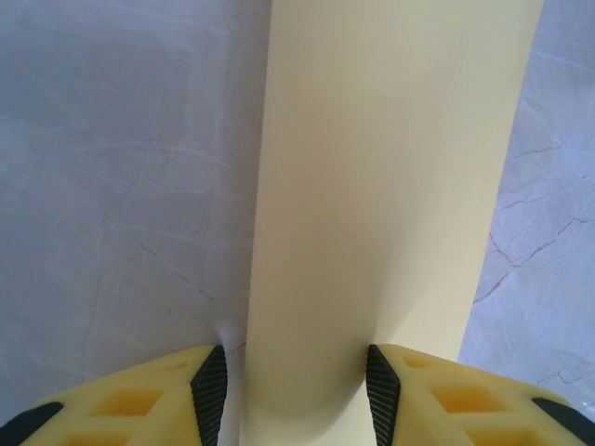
> Where does the sheet at (390,186) sit, left or right, with respect to the gripper?
right
> End effector frame, image vertical: up or down toward the sheet at (390,186)?
up
> What is the forward (approach-axis) distance from the jaw tips to the sheet at (390,186)? Spell it out.
twenty-two millimetres
